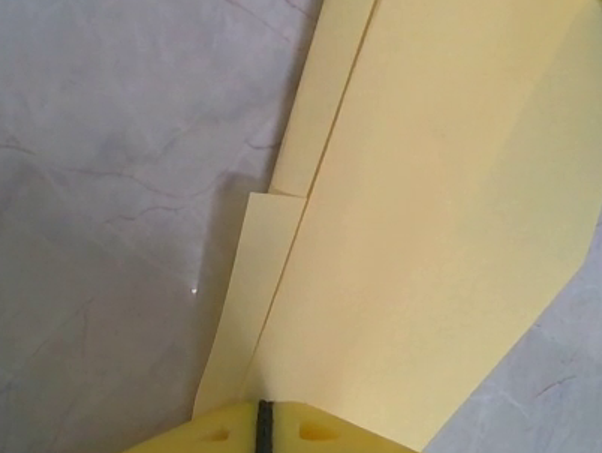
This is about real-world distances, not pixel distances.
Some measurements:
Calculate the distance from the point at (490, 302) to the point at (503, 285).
They're about 0.5 cm apart.
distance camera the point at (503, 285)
It's 13.0 cm away.
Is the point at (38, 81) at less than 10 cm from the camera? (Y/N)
Y
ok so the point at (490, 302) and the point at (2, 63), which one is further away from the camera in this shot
That's the point at (490, 302).
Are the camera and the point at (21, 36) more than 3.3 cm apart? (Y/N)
Y
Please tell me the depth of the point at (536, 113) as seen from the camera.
12.1 cm, roughly.
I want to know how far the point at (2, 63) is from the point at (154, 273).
Looks like 3.2 cm.
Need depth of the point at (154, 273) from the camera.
7.7 cm or so.
